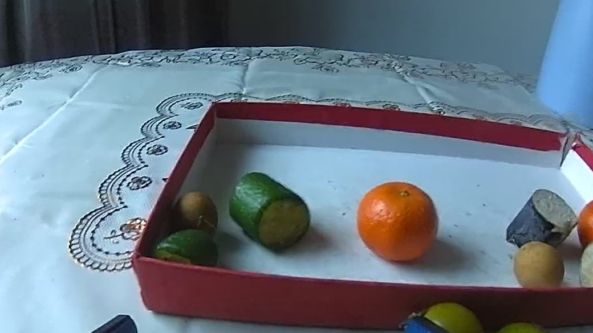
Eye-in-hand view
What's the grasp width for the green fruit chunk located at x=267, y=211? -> 44 millimetres
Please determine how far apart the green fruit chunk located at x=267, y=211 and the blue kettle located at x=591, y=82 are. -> 502 millimetres
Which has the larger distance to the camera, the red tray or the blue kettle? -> The blue kettle
